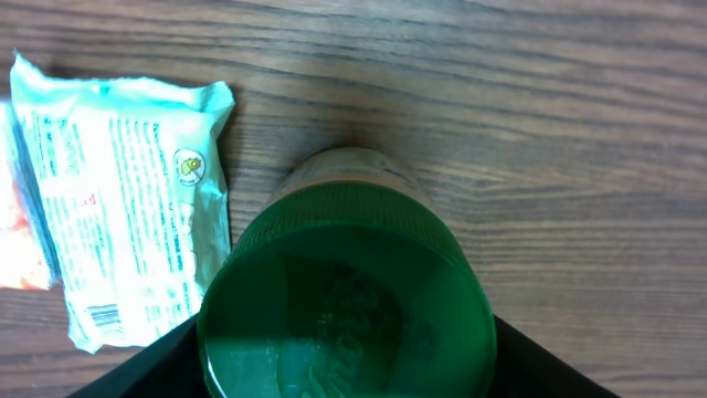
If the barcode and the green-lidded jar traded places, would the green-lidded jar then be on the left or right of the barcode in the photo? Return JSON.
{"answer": "left"}
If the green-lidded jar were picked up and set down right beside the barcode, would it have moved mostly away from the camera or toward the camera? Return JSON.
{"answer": "away from the camera"}
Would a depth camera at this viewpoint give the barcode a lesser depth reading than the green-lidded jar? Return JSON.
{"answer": "no"}
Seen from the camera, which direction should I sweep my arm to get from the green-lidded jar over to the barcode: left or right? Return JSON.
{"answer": "left"}
